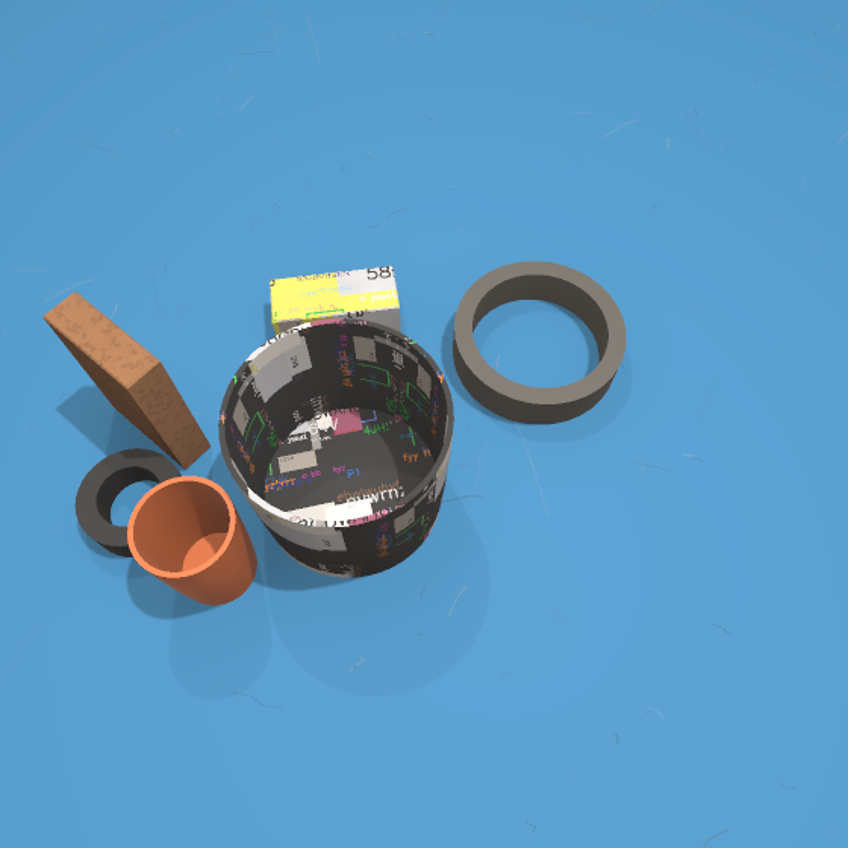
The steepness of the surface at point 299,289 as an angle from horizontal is 0°.
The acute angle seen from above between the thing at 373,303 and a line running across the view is 9°.
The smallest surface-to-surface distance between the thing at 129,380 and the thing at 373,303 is 70 millimeters.
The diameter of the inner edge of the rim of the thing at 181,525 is 41 millimeters.
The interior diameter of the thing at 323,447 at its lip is 95 millimeters.
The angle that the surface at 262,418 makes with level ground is 88°.
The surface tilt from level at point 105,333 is 0°.
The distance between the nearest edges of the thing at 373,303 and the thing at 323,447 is 47 millimeters.
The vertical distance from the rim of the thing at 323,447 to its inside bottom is 78 millimeters.
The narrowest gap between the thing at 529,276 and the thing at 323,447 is 38 millimeters.
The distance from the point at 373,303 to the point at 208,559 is 164 millimeters.
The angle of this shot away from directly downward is 27°.
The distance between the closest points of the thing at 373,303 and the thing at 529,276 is 32 millimeters.
